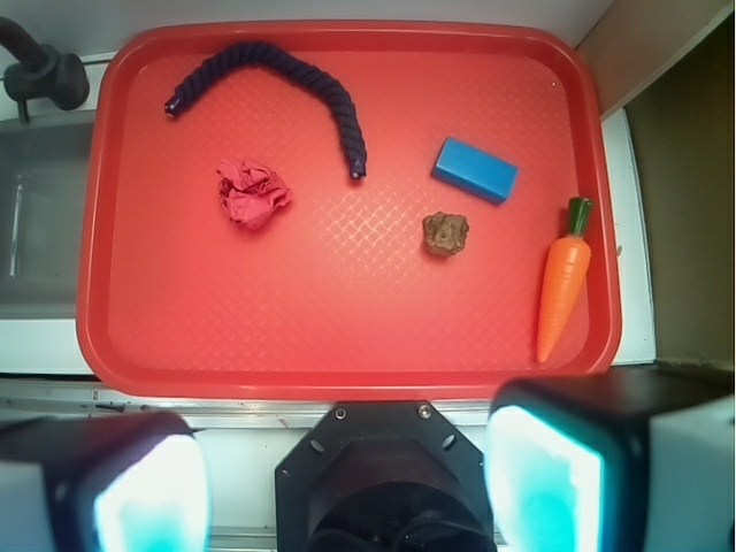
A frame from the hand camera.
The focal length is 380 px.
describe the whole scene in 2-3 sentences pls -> The camera looks down at a red tray with a few small items spread across it, including a curved dark rope and an orange carrot. A sink basin with a dark faucet is partly visible on the left, and there's a brown panel on the right. Dark gripper parts with bright cyan-white areas show along the bottom.
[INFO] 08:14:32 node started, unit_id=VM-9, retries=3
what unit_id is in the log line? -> VM-9
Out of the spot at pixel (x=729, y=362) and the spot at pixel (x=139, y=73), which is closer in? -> the spot at pixel (x=729, y=362)
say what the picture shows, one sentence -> A red tray holding a dark rope, a crumpled pinkish-red ball, a blue block, a brown lump and a carrot, seen from above with gripper parts at the bottom edge.
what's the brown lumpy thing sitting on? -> the red tray
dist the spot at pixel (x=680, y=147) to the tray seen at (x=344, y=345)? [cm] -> approximately 30.1 centimeters
